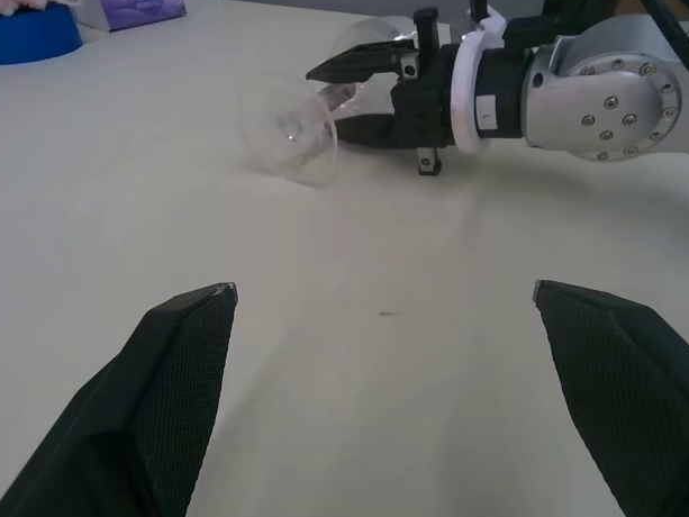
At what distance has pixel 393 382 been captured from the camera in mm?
165

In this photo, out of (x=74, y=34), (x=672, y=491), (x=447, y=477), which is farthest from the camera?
(x=74, y=34)

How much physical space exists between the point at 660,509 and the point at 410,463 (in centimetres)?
8.6

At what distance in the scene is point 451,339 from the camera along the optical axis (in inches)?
7.05

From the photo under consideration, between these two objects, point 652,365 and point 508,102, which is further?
point 508,102

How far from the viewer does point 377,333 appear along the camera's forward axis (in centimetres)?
18.4

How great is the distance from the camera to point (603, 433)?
0.08m

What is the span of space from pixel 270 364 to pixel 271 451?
0.04m

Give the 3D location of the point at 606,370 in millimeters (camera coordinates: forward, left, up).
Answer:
(75, -45, -19)

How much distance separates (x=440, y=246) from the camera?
0.741 ft

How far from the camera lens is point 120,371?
65 millimetres

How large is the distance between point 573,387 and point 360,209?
18.0cm

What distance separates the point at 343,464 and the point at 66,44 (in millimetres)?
579

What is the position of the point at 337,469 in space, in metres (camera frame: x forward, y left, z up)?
(0.140, 0.002, -0.067)

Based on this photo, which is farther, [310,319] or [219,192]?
[219,192]

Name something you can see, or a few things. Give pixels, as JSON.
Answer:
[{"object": "wine glass", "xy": [288, 142]}]

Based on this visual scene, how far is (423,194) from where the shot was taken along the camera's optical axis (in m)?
0.26

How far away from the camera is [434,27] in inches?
9.07
